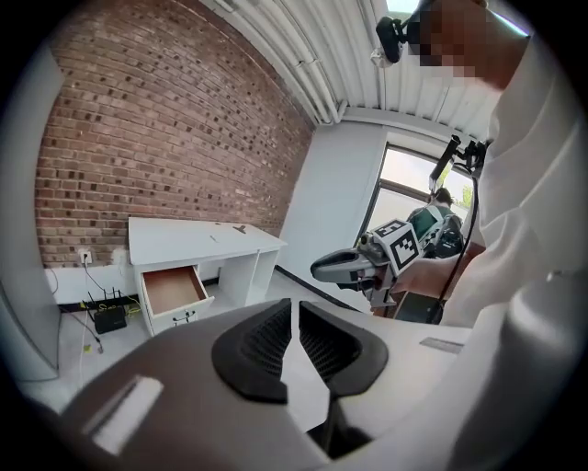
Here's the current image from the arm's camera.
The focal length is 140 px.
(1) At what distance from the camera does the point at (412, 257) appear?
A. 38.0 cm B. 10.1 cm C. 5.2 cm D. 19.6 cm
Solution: D.
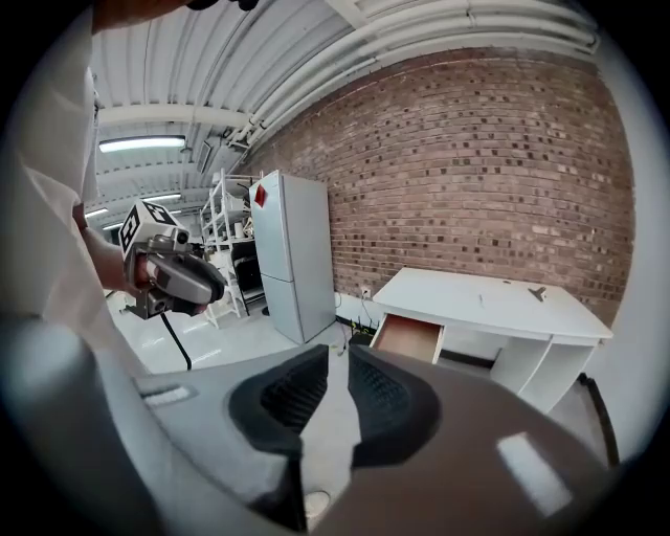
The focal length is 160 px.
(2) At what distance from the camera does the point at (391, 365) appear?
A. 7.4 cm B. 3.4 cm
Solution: A.
